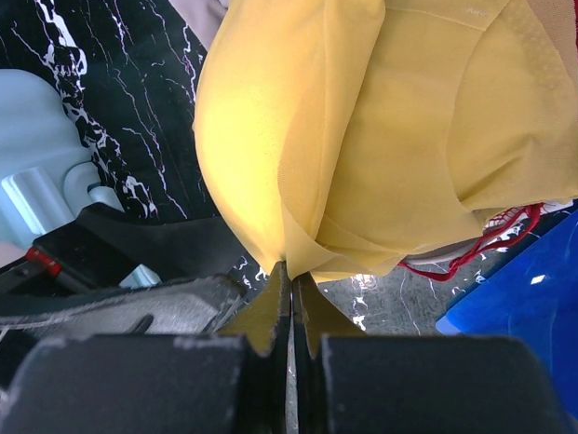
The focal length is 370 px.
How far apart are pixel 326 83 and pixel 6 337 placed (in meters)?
0.145

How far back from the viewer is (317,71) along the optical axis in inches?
4.53

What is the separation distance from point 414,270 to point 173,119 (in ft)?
0.702

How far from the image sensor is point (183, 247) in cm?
23.6

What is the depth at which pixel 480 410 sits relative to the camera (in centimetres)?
2.9

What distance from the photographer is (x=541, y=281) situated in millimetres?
214

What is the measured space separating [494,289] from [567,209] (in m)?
0.064

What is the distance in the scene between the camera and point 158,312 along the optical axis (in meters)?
0.141

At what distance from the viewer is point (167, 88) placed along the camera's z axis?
0.283 meters

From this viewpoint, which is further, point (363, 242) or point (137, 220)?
point (137, 220)

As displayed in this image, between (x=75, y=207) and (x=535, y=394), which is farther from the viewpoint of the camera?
(x=75, y=207)

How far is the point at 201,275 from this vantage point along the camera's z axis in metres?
0.242

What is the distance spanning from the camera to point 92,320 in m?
0.140

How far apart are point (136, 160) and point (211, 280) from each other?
23.0 cm

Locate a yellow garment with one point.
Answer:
(367, 135)

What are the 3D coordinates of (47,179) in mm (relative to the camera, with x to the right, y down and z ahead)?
(-181, -28, 273)

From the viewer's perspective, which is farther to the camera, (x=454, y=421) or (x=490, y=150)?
(x=490, y=150)

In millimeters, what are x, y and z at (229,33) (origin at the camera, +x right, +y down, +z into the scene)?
(-22, -69, 138)
